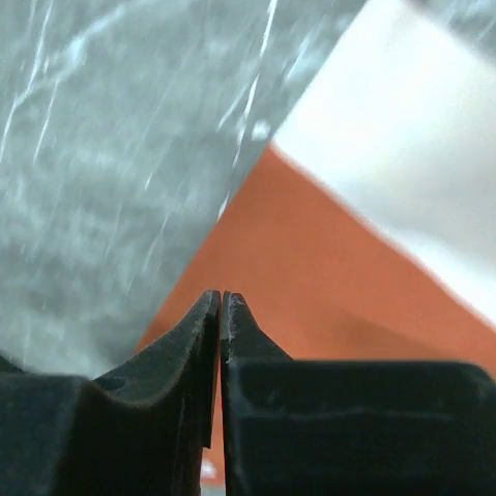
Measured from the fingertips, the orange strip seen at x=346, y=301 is three inches away.
